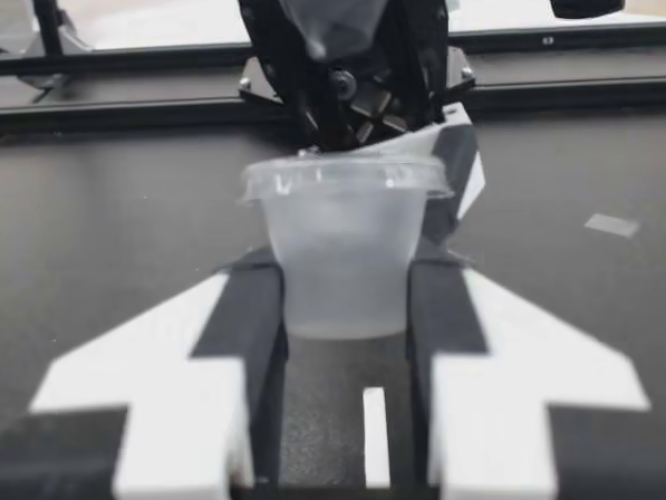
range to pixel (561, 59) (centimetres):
70.5
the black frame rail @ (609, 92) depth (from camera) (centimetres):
59.8
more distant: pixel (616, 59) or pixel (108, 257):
pixel (616, 59)
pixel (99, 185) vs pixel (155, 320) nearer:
pixel (155, 320)
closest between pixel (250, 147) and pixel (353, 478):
pixel (353, 478)
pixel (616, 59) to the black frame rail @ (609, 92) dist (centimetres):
12.0
